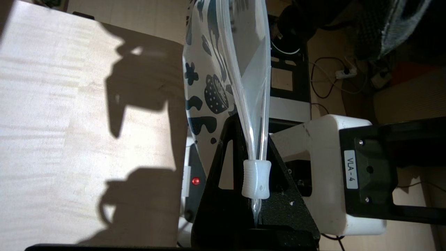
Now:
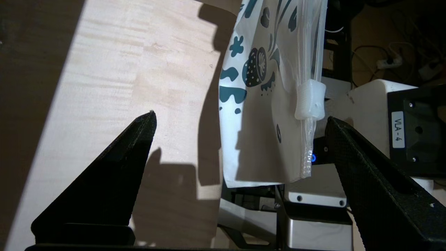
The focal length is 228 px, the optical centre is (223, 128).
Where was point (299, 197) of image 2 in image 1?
hidden
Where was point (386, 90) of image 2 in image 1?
[338, 126]
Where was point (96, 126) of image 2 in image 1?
[17, 186]
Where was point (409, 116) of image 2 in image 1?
[360, 155]
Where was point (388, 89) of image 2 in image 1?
[340, 126]
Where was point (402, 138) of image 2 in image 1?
[355, 178]
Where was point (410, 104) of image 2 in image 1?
[360, 142]
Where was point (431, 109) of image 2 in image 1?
[379, 146]
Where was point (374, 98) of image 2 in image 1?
[328, 134]
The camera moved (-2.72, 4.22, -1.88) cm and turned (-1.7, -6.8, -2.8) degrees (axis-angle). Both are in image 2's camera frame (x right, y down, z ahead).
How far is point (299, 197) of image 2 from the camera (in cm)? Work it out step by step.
Match in image 1: hidden, so can't triangulate
Depth ~ 44.4 cm
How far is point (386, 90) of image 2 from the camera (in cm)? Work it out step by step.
Match in image 1: (338, 126)
Lens distortion: small
Without the rotation = (338, 126) rotated by (1.7, 6.8, 2.8) degrees = (374, 126)
Shift in y = 126 - 90 = 36 px
Pixels from centre = 126 - 128 = -2 px
Depth = (focal length * move down - pixels from centre * move ahead) / shift = (228 * 4.22 - (-2) * (-1.88)) / 36 = (962.16 - 3.76) / 36 = 958.4 / 36 = 26.6 cm
